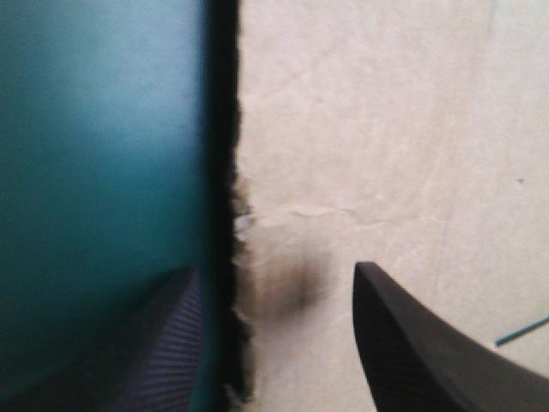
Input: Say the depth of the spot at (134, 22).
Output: 89 millimetres.
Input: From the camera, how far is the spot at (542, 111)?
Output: About 174 millimetres.
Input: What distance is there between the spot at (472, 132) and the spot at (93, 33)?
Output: It comes to 130 millimetres.
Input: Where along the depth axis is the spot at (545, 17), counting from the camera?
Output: Depth: 155 millimetres.
